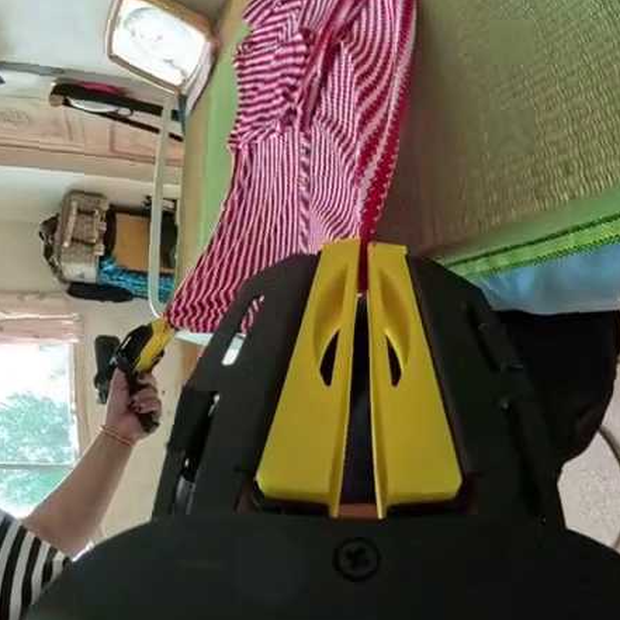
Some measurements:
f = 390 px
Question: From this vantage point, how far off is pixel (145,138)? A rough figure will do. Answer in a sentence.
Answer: In this image, the depth of pixel (145,138) is roughly 149 centimetres.

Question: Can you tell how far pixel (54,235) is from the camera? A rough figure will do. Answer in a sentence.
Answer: The depth at pixel (54,235) is 189 centimetres.

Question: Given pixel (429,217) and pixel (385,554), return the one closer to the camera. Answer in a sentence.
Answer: Weighing pixel (429,217) against pixel (385,554) for camera distance, the nearer is pixel (385,554).

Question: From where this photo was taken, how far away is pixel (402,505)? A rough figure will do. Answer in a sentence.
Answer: The depth of pixel (402,505) is 6 centimetres.

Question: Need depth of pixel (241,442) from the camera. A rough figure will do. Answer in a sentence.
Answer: Looking through the camera, pixel (241,442) is about 7 centimetres away.

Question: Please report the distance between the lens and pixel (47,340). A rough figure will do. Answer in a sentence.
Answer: The estimated depth of pixel (47,340) from the camera is 215 centimetres.

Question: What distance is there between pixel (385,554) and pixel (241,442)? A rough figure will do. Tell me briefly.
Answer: Straight-line distance, pixel (385,554) to pixel (241,442): 3 centimetres.

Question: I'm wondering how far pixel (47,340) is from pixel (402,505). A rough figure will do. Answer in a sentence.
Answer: The actual distance between pixel (402,505) and pixel (47,340) is close to 266 centimetres.

